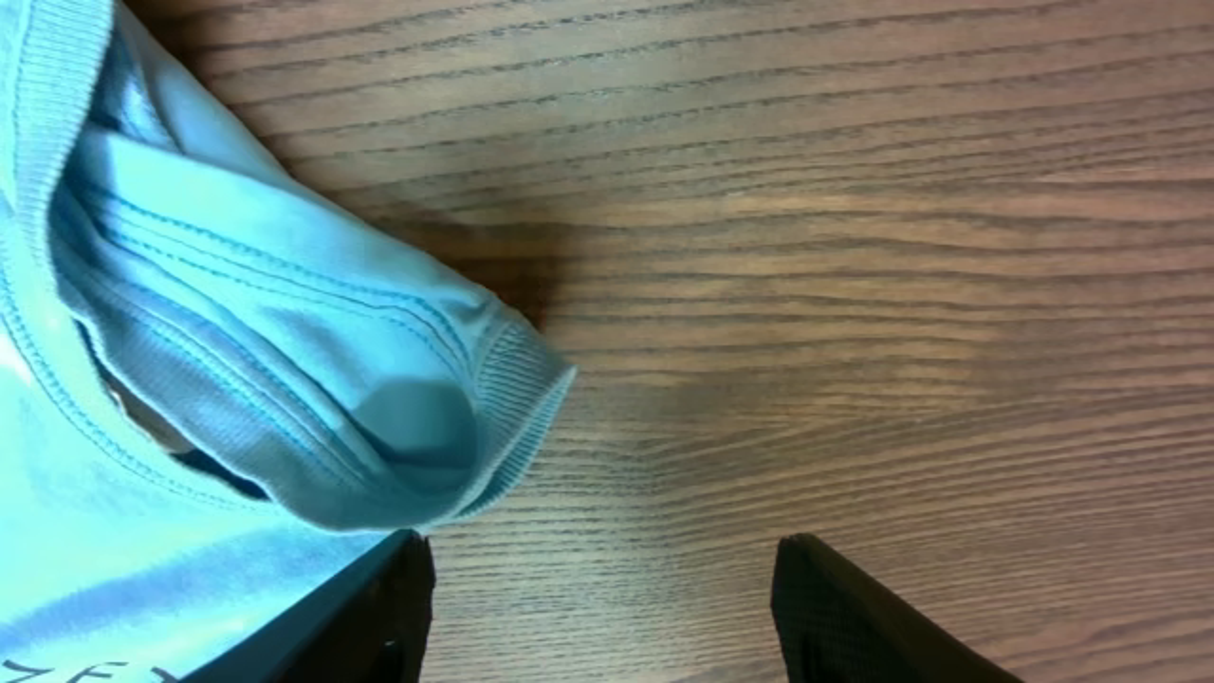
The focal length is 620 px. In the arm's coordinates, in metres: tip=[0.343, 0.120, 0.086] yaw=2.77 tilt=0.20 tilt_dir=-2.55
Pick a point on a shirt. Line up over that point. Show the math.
Shirt: at (213, 304)
Where the gripper would land: (567, 377)
Offset right in the image ≈ -0.090 m
Offset up in the image ≈ 0.026 m
Image right, in the arm's axes = (cos(yaw), sin(yaw)) = (cos(2.77), sin(2.77)) = (-0.932, 0.363)
Image up, in the arm's axes = (-sin(yaw), cos(yaw)) = (-0.363, -0.932)
Move = offset right × image right + offset up × image up = -0.090 × (-0.932, 0.363) + 0.026 × (-0.363, -0.932) = (0.074, -0.057) m
Target = tip + move = (0.343, 0.120) + (0.074, -0.057) = (0.417, 0.063) m
Distance to move = √(0.074² + (-0.057)²) = 0.093 m
Lined up before moving (within 0.02 m)? 0.093 ≥ 0.02, so no
